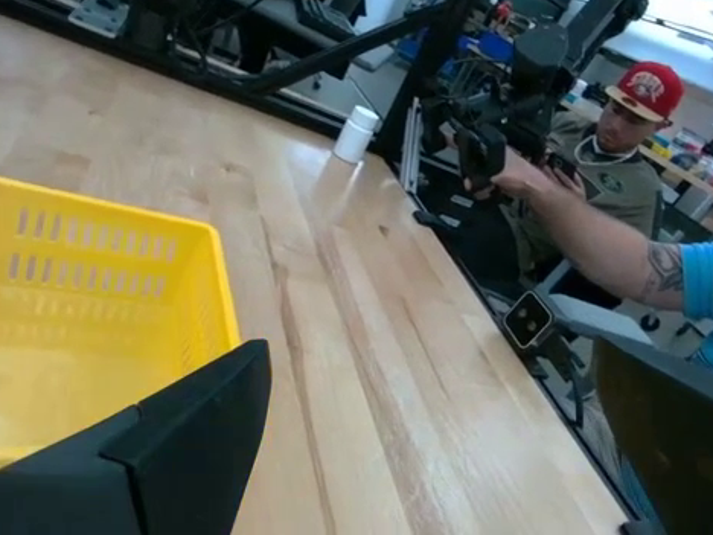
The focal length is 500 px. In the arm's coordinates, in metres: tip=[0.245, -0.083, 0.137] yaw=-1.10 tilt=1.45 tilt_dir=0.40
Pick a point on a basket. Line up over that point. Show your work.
Basket: at (69, 305)
Going straight down, the gripper lands: below the picture
Gap right in the picture ~ -0.127 m
Gap up in the picture ~ 0.136 m
Picture right, in the arm's axes = (cos(yaw), sin(yaw)) = (cos(-1.10), sin(-1.10)) = (0.454, -0.891)
Picture up, in the arm's axes = (-sin(yaw), cos(yaw)) = (0.891, 0.454)
Move = gap right * picture right + gap up * picture up = -0.127 * (0.454, -0.891) + 0.136 * (0.891, 0.454) = (0.064, 0.175) m
New position = tip + move = (0.245, -0.083) + (0.064, 0.175) = (0.309, 0.092) m
Length of the move = sqrt(0.064**2 + 0.175**2) = 0.186 m
Lined up to begin with (within 0.02 m)? 0.186 >= 0.02, so no
